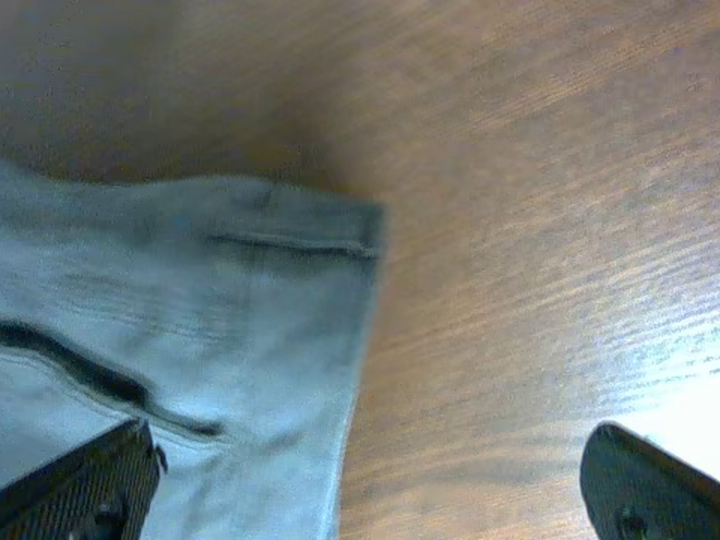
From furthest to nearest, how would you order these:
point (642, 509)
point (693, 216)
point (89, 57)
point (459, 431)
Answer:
point (89, 57), point (459, 431), point (693, 216), point (642, 509)

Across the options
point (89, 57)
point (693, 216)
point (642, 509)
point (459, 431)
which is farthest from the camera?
point (89, 57)

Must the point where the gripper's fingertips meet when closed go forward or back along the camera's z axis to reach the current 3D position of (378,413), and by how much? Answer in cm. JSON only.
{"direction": "forward", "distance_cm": 11.1}

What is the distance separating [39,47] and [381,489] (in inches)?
9.98

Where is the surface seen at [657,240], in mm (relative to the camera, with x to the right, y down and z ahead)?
(109, -11, 175)

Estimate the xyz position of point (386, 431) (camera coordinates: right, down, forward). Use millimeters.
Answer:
(11, 68, 206)

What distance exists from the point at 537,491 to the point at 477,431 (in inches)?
1.33

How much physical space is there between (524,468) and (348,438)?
7.3cm

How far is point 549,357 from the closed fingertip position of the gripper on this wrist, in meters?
0.12

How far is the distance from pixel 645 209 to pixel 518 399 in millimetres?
87

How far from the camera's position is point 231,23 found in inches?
7.99

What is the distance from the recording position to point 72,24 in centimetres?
22.0

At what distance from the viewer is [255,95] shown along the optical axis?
20.4 cm

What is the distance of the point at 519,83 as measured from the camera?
0.591 ft

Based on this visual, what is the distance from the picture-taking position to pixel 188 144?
0.699 feet

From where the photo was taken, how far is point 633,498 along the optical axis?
3.04 inches

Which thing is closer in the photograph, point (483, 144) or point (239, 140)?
point (483, 144)

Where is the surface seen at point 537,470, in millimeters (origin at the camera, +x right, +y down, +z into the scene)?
(72, 81, 194)

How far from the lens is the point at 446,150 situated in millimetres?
189

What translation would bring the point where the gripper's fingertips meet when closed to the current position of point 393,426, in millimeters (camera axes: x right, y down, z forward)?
(13, 32, 110)

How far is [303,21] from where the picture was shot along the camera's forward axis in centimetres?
19.6

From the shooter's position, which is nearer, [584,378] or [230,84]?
[584,378]

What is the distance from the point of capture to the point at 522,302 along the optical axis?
0.19 meters

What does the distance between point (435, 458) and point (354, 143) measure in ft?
0.44

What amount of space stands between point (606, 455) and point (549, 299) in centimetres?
10.7

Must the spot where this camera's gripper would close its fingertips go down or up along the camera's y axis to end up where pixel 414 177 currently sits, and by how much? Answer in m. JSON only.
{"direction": "up", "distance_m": 0.071}
